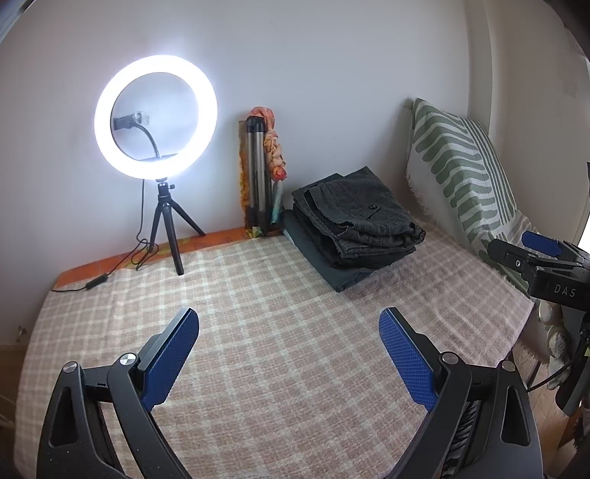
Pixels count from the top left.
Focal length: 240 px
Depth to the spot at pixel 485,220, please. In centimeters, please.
approx. 57.2 centimetres
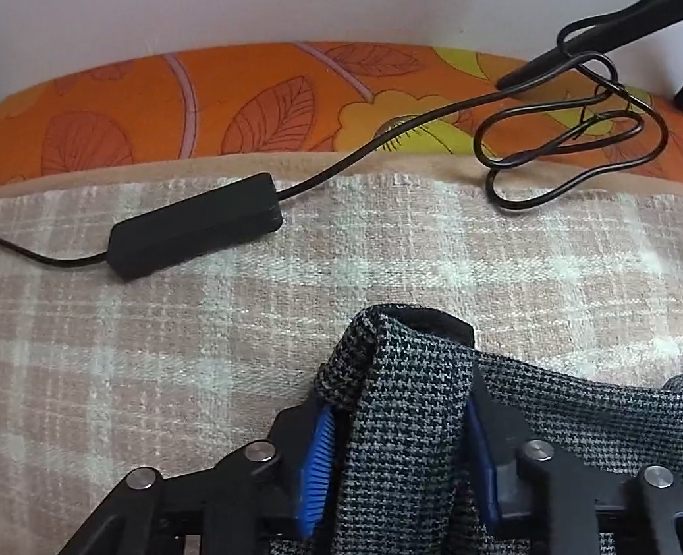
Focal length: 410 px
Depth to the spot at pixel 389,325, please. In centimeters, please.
approx. 10.2 centimetres
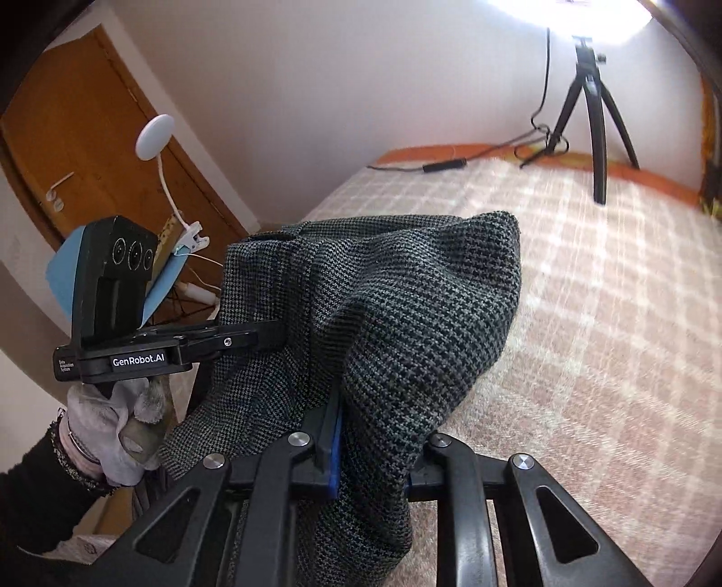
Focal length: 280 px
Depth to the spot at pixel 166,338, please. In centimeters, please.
approx. 12.4 centimetres
